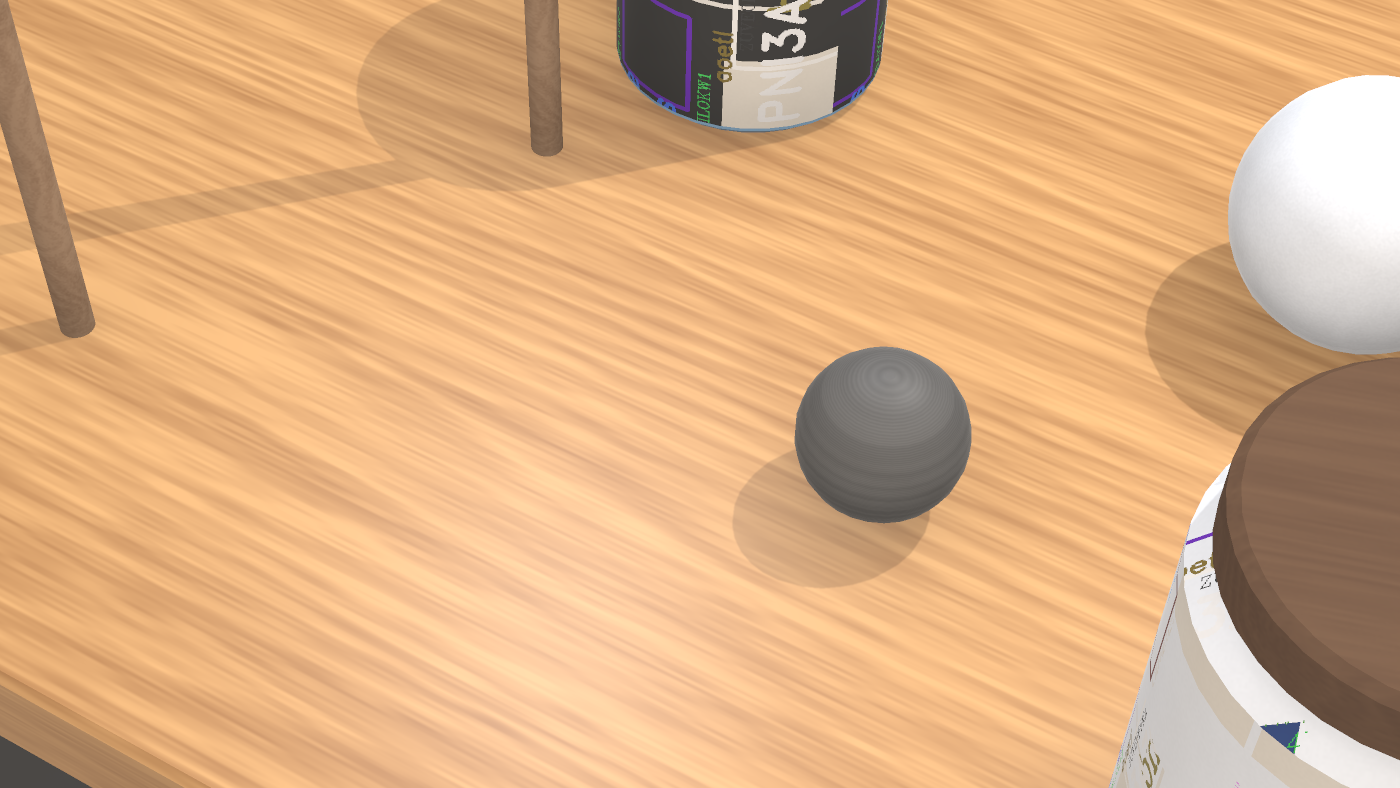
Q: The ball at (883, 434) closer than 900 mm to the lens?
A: Yes
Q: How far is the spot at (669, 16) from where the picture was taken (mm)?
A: 561 mm
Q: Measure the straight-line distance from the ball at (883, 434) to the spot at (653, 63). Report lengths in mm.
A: 153 mm
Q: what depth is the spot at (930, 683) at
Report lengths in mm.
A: 469 mm
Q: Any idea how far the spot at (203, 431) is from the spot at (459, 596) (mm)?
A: 79 mm
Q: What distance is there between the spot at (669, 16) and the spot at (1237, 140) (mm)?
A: 159 mm
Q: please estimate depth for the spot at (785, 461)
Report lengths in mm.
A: 510 mm
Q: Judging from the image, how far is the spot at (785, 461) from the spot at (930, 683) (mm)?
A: 69 mm
